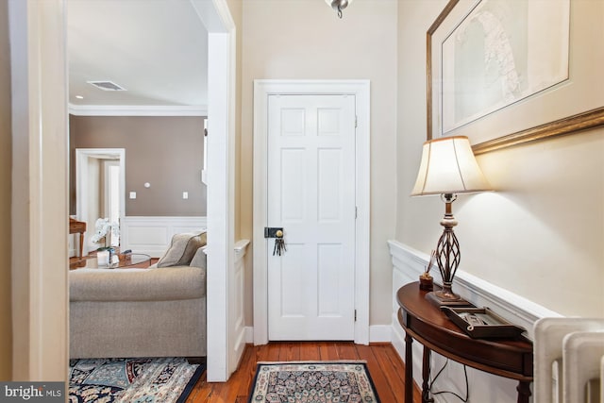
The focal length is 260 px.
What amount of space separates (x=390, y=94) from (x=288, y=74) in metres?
0.84

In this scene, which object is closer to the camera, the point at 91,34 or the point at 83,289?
the point at 83,289

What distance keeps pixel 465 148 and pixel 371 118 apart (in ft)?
3.84

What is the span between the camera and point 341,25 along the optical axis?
2088mm

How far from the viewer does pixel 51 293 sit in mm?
516

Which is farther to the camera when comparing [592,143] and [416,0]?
[416,0]

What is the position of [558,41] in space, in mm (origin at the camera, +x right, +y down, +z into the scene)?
(770, -479, 781)

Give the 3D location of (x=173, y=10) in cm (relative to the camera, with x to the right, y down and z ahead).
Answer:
(-112, -166, 226)

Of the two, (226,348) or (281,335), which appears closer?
(226,348)

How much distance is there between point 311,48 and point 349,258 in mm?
1715

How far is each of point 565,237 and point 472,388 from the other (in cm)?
81

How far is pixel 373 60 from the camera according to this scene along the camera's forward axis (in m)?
2.10

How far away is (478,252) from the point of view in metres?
1.14

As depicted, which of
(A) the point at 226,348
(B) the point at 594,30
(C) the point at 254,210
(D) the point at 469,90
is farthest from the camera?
(C) the point at 254,210

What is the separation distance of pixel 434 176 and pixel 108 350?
2.29 metres

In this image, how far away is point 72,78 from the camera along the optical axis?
3.62 meters

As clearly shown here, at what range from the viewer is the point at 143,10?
229 cm

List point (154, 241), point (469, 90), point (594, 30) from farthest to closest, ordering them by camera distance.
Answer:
point (154, 241)
point (469, 90)
point (594, 30)

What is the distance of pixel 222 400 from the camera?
1.53 meters

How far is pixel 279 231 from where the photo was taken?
6.84ft

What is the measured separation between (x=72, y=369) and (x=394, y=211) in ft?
8.43

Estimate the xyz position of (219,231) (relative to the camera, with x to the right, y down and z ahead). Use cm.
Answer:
(-53, 19, 165)

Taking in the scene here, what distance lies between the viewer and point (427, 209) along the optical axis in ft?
5.20
